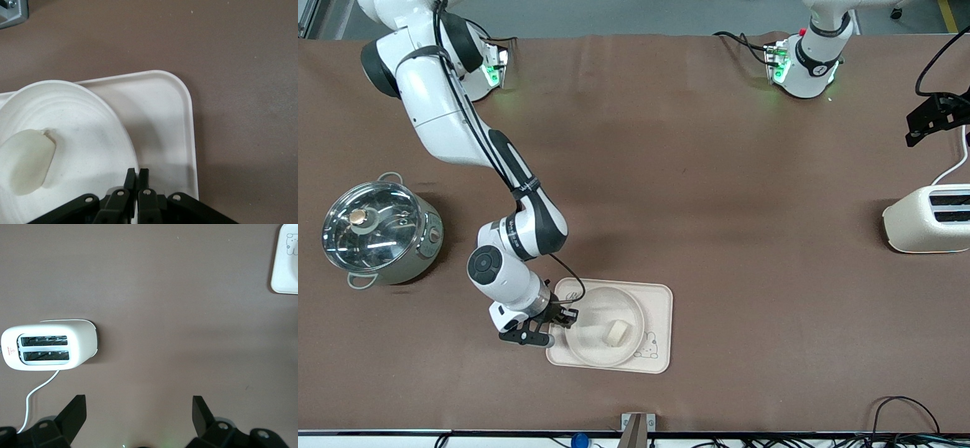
the bun @ (28, 161) camera distance ... 16.0 cm
point (78, 164) camera distance ... 18.4 cm
point (133, 208) camera distance ... 12.8 cm
point (246, 145) camera distance ... 15.1 cm
point (68, 138) camera distance ... 18.6 cm
